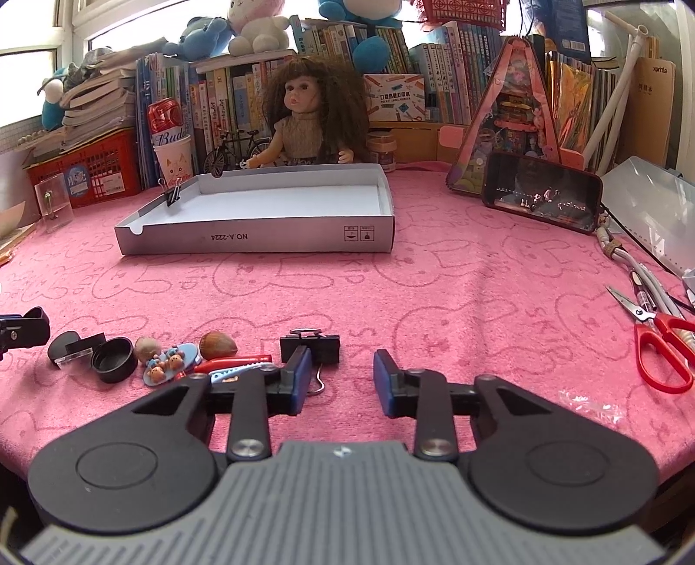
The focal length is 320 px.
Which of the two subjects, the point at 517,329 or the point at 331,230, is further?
the point at 331,230

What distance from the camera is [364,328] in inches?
8.13

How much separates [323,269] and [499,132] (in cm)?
33.1

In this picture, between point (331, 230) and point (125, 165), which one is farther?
point (125, 165)

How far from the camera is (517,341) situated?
186 mm

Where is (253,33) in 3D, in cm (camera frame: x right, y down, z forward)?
(-19.3, -51.7, 52.3)

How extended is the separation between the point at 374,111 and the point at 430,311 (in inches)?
19.02

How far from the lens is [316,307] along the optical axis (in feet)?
0.74

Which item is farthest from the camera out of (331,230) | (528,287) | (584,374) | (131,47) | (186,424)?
(131,47)

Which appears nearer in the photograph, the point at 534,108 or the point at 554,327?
the point at 554,327

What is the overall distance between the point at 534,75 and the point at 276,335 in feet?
1.44

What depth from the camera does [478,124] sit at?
38.8 centimetres

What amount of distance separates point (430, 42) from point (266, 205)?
51.0cm

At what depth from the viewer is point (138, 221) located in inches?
13.24

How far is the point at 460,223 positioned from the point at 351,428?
0.926 feet

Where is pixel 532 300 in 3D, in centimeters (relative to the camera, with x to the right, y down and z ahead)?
(14.6, 1.8, 22.1)

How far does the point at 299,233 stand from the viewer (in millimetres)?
286

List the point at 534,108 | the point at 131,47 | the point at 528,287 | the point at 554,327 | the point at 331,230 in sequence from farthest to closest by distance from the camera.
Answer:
the point at 131,47 > the point at 534,108 > the point at 331,230 > the point at 528,287 > the point at 554,327

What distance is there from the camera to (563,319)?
19.9 centimetres

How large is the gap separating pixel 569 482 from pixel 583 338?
19.1cm

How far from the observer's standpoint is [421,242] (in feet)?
1.02

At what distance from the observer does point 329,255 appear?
0.957 feet

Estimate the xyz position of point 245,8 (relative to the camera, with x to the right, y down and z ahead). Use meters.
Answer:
(-0.217, -0.593, 0.505)
